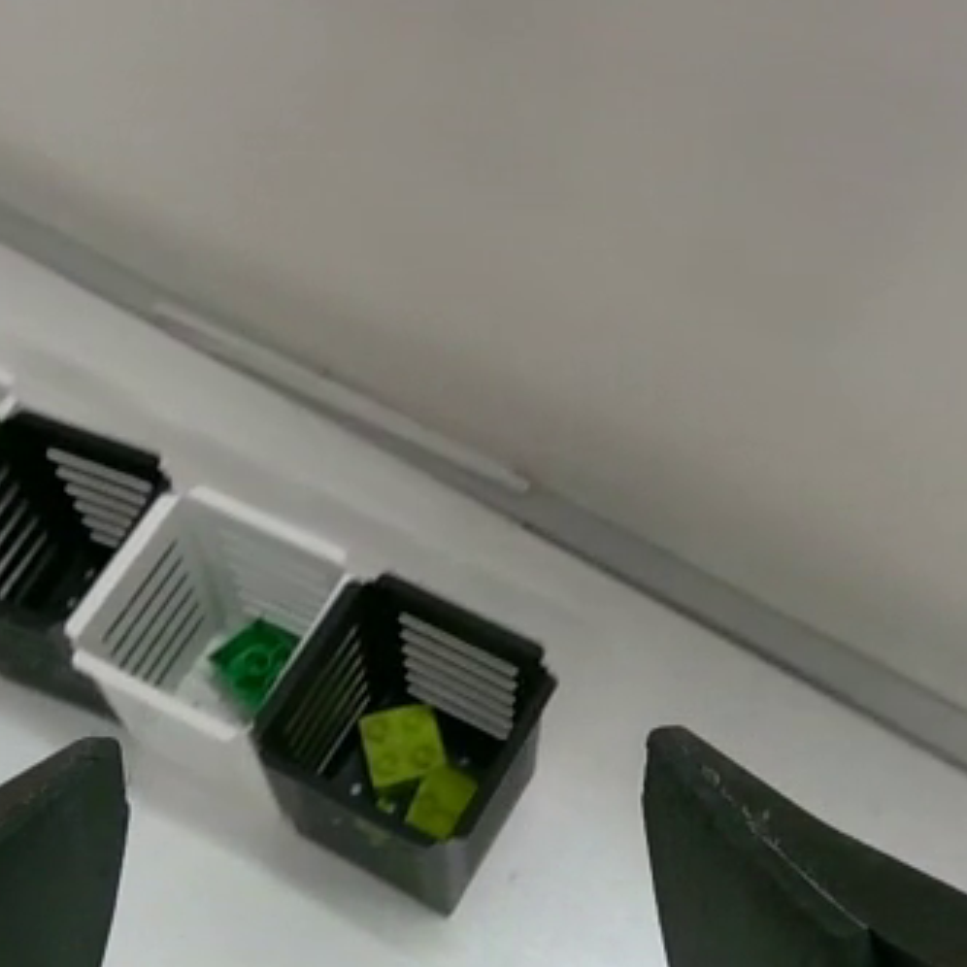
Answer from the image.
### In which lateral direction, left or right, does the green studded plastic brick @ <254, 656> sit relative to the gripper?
left

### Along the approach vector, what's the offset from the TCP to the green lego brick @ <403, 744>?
about 18.6 centimeters

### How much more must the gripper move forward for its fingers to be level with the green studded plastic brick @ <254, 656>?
about 23.0 centimeters

